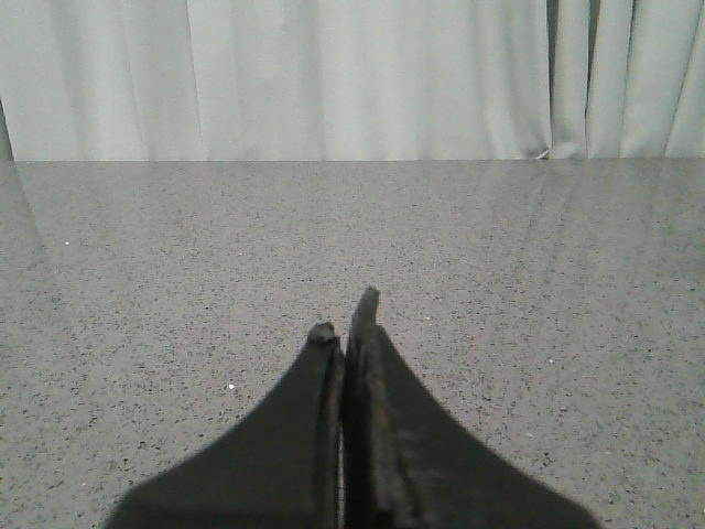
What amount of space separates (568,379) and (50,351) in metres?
0.375

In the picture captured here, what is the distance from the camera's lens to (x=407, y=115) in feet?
2.644

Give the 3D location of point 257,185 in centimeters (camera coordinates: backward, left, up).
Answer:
(-73.2, 13.0, 7.4)

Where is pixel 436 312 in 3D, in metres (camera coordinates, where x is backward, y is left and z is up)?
(-0.449, -0.069, -0.060)

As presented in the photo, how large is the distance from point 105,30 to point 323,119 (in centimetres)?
32.2

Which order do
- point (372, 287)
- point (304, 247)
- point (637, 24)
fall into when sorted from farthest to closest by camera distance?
point (637, 24) → point (304, 247) → point (372, 287)

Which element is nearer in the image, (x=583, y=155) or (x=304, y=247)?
(x=304, y=247)

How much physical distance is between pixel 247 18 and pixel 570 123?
488 millimetres

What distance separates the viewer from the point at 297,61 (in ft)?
2.521

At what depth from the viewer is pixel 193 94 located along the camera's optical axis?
0.787m

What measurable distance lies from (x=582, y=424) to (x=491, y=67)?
0.571 m

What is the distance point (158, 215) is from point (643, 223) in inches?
21.94

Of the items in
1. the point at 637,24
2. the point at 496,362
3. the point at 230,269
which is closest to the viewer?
the point at 496,362

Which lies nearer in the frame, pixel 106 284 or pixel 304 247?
pixel 106 284

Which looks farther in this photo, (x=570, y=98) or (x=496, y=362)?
(x=570, y=98)

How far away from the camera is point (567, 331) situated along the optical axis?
42.3cm

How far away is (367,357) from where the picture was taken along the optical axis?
0.103 m

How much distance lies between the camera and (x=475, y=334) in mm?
420

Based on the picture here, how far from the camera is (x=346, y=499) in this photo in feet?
0.311

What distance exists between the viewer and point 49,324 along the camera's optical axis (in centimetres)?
43.7

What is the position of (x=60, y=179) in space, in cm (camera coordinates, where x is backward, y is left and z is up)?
(-76.2, 41.0, 8.5)

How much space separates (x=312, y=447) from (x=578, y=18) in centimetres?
80.6

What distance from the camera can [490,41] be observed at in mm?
759
